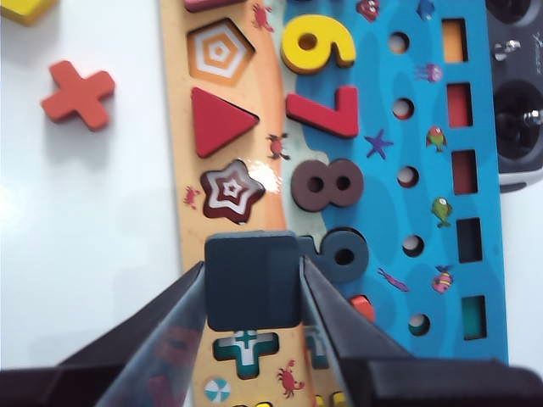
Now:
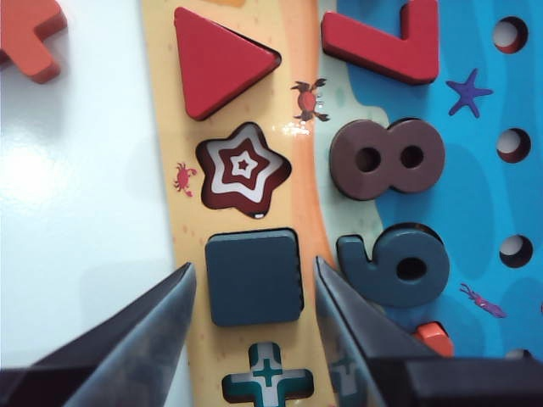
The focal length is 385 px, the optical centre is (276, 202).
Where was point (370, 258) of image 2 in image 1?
[318, 250]
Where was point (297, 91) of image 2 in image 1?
[269, 141]
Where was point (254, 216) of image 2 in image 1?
[238, 223]
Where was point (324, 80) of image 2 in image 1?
[287, 134]
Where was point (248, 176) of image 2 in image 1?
[235, 196]
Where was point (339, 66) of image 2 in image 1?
[297, 125]
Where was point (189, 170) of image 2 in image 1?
[195, 191]
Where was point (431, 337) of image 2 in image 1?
[358, 303]
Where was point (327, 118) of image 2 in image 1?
[289, 158]
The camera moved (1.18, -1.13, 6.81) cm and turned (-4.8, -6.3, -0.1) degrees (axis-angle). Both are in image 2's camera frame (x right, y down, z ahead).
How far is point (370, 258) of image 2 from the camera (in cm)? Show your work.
Same point in image 1: (318, 250)
Lens distortion: small
Without the rotation = (318, 250) rotated by (4.8, 6.3, 0.1) degrees = (361, 218)
Disparity in y = 218 - 258 = -40 px
Pixels from centre = 218 - 202 = 16 px
Depth = (focal length · move down - pixels from centre · move ahead) / disparity = (385 · (-1.13) - 16 · 6.81) / (-40) = (-435.05 - 108.96) / (-40) = -544.01 / (-40) = 13.6 cm
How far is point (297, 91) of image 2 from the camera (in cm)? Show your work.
Same point in image 1: (269, 141)
Lens distortion: small
Without the rotation = (269, 141) rotated by (4.8, 6.3, 0.1) degrees = (312, 107)
Disparity in y = 107 - 91 = 16 px
Pixels from centre = 107 - 202 = -95 px
Depth = (focal length · move down - pixels from centre · move ahead) / disparity = (385 · (-1.13) - (-95) · 6.81) / 16 = (-435.05 - (-646.95)) / 16 = 211.9 / 16 = 13.2 cm
